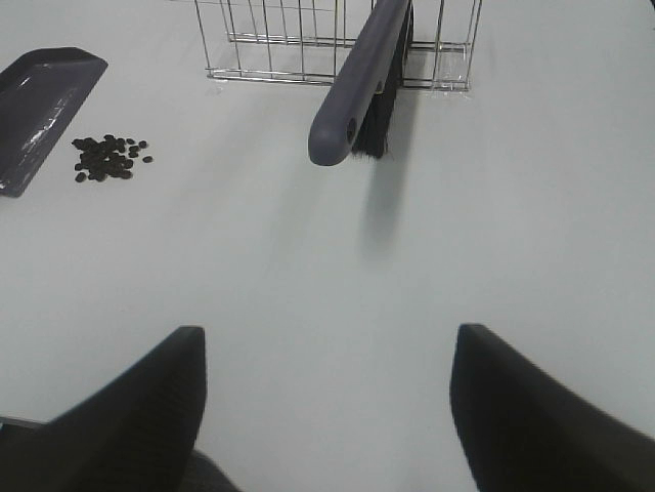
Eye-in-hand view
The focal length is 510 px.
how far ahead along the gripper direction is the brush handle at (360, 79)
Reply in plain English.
Only counting the approach direction, the brush handle at (360, 79) is forward of the fingertip plane by 10.9 inches.
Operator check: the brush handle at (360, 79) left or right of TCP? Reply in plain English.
To line up with the brush handle at (360, 79), the gripper must shift right.
